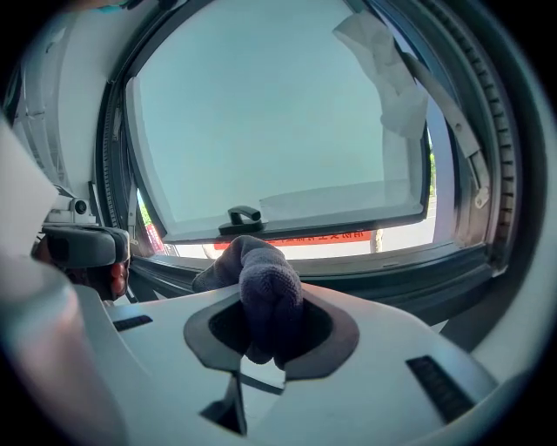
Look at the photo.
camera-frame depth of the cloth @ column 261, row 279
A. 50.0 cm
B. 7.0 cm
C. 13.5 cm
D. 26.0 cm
B

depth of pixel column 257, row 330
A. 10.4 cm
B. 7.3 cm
B

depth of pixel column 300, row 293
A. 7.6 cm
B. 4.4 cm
A

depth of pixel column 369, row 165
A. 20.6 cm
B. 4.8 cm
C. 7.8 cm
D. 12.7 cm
A

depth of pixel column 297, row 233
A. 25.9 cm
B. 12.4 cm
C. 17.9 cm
A

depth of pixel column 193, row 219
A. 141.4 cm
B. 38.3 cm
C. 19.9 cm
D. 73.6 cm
B

